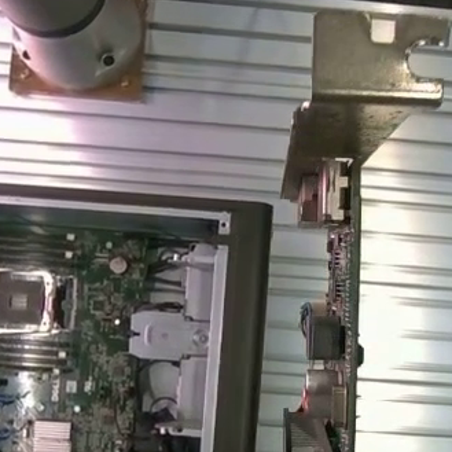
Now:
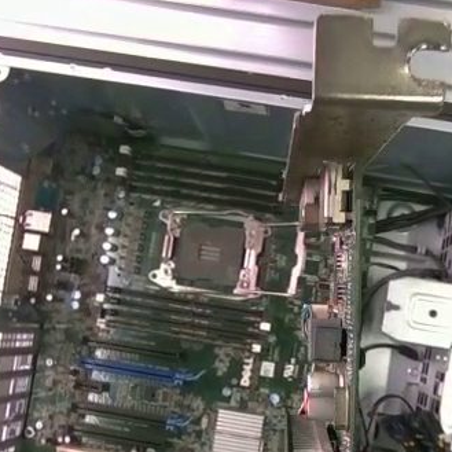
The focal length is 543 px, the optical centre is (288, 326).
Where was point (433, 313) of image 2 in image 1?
[165, 335]
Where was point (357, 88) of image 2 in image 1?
moved
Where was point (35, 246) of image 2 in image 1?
out of view
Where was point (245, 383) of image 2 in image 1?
[55, 399]
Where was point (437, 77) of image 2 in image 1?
[191, 149]
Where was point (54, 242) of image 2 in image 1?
out of view
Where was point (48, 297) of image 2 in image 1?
out of view
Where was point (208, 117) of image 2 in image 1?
out of view
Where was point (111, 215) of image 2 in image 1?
out of view
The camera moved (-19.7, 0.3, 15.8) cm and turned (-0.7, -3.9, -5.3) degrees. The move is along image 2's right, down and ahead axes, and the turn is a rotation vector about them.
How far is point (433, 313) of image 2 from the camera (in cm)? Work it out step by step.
In image 1: (165, 335)
Lens distortion: small
Corrected for the turn = (165, 335) rotated by (0.7, 3.9, 5.3) degrees = (203, 319)
Shift in x = 203 − 433 = -230 px
Pixels from centre = 203 − 288 = -85 px
Depth = (focal length × move right − pixels from centre × move ahead) / shift = (543 × (-19.7) − (-85) × 15.8) / (-230) = (-10697.1 − (-1343)) / (-230) = -9354.1 / (-230) = 40.7 cm
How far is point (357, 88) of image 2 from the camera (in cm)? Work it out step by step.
In image 1: it moved, so can't triangulate
Depth by eye ≈ 10.0 cm
